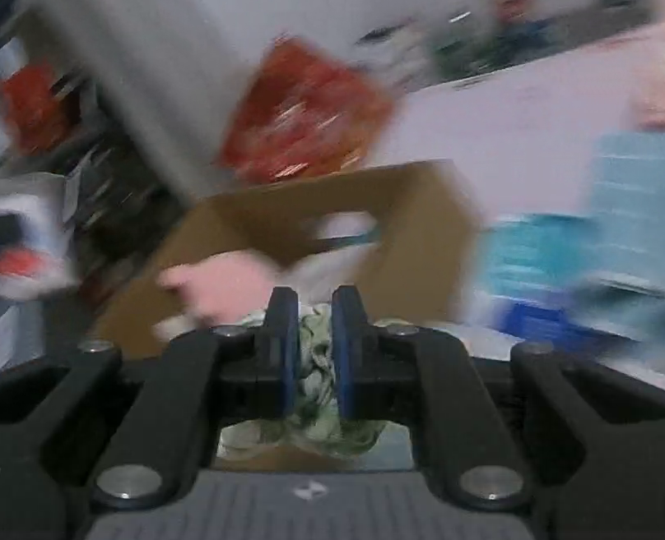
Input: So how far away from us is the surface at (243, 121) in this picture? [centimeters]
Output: 158.7 cm.
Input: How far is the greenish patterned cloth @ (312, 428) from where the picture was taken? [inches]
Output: 4.9 in.
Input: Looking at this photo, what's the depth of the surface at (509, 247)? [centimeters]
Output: 43.8 cm.
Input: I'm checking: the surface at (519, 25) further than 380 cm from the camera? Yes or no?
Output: No.
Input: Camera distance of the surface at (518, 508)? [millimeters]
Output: 60 mm.
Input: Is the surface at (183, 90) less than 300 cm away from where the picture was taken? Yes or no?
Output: Yes.
